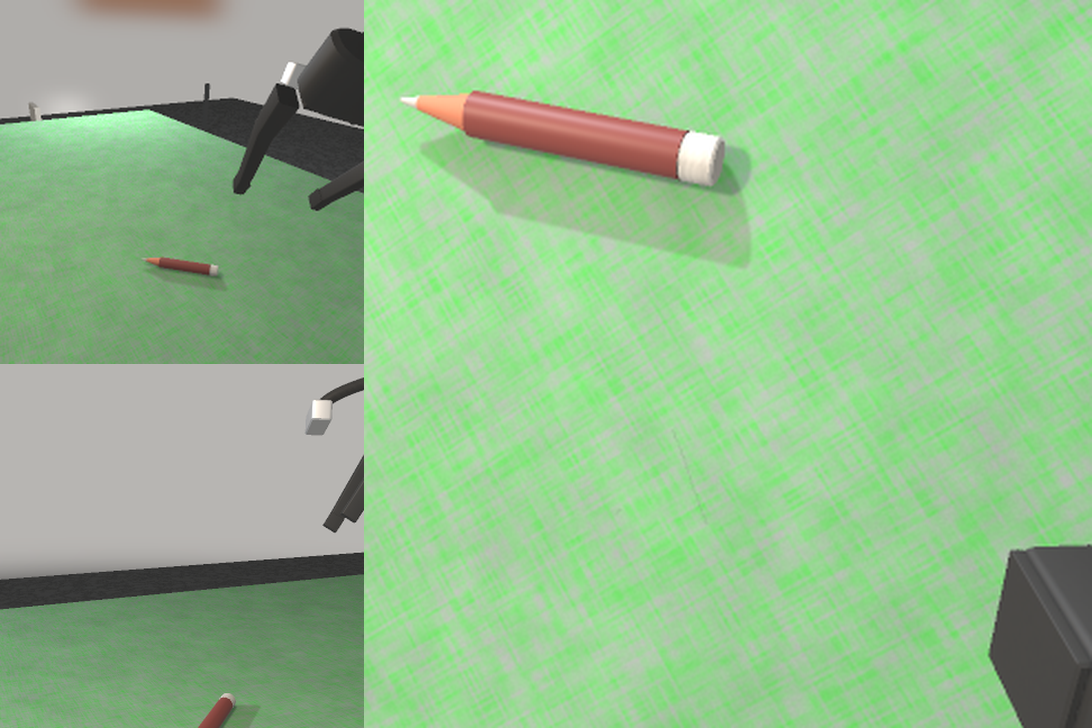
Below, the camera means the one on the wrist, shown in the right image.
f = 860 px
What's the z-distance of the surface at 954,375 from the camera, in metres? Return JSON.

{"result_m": 0.311}

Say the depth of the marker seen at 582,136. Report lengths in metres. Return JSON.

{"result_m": 0.319}

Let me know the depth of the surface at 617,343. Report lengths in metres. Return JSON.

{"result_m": 0.330}

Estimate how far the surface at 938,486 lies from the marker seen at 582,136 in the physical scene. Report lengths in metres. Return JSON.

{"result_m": 0.181}

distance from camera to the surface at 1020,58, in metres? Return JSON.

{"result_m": 0.315}

